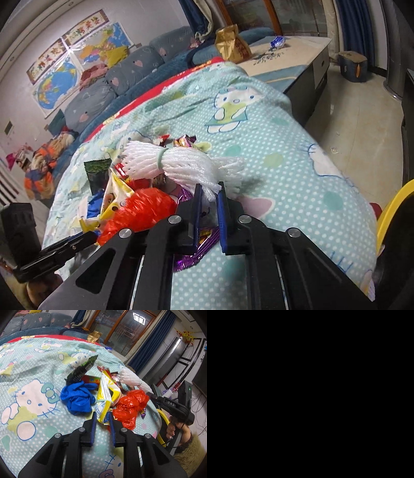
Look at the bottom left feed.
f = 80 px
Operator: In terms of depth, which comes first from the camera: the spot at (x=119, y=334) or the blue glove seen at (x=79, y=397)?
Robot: the blue glove seen at (x=79, y=397)
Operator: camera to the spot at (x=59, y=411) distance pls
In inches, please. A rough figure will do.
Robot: 4 in
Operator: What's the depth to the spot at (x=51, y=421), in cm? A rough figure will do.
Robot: 9 cm
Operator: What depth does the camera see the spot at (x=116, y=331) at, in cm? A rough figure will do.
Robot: 180 cm
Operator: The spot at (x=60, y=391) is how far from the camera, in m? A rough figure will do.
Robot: 0.13 m
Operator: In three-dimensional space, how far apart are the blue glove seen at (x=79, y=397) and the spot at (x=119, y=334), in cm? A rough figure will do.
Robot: 255 cm
